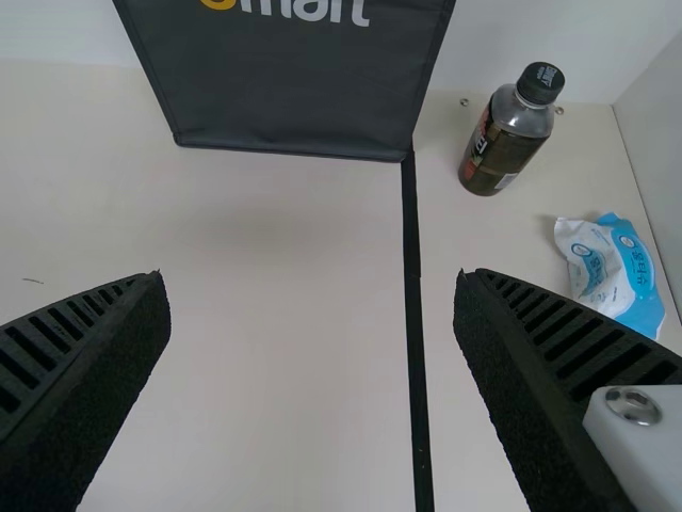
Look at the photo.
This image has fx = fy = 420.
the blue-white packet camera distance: 16.8 inches
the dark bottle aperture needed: 2.7 inches
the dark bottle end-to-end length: 6.6 inches
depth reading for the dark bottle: 16.7 inches
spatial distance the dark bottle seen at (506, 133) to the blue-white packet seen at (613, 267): 6.9 inches
